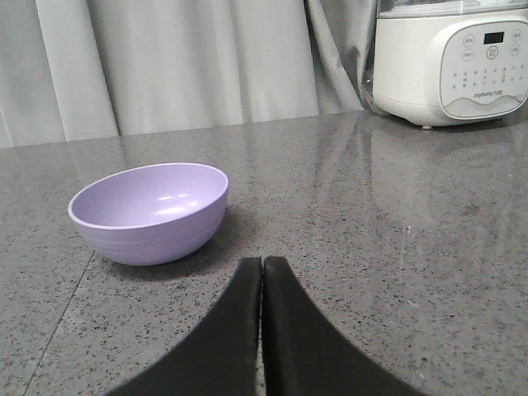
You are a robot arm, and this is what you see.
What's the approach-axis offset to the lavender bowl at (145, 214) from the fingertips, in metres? about 0.265 metres
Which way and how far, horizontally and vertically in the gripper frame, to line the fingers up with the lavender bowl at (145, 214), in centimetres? left by 11.3 centimetres, down by 10.0 centimetres
